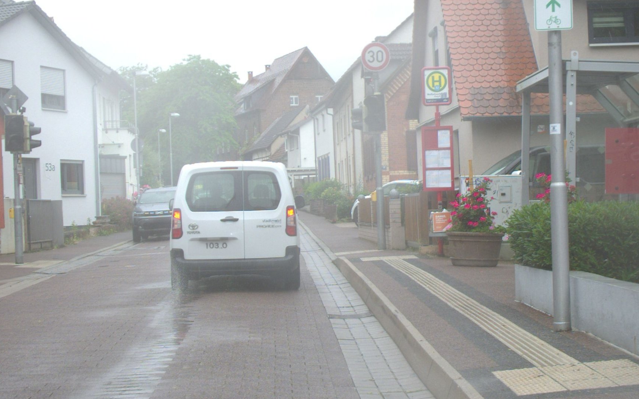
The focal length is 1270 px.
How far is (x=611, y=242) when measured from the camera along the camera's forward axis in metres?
10.7

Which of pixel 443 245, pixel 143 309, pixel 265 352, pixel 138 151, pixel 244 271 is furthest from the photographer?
pixel 138 151

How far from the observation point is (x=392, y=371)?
10.2 m

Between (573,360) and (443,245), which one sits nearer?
(573,360)

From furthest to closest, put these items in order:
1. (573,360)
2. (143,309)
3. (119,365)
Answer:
1. (143,309)
2. (119,365)
3. (573,360)

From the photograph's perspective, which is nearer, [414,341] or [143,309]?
[414,341]

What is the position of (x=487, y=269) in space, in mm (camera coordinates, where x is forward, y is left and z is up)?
(17355, -2297, -949)

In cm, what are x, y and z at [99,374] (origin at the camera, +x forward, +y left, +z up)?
(996, 173, -137)

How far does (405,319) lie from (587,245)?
7.01 feet

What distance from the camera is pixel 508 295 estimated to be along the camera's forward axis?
13.5 m

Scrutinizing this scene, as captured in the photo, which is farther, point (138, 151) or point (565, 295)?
point (138, 151)

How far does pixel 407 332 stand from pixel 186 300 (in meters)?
5.13

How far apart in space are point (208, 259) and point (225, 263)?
0.25 metres

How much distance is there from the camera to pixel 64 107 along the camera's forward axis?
140 feet

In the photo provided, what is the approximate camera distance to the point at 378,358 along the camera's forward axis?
35.4 feet

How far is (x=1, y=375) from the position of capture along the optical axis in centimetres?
1002

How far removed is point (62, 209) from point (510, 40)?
1482cm

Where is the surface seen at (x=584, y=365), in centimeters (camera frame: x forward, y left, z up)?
(849, -177, -110)

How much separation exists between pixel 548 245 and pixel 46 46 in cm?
3330

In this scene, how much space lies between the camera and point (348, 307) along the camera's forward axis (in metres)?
15.1

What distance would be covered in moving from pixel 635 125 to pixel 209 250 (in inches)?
233

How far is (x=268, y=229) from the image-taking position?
16.6 m

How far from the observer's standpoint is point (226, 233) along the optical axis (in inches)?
653
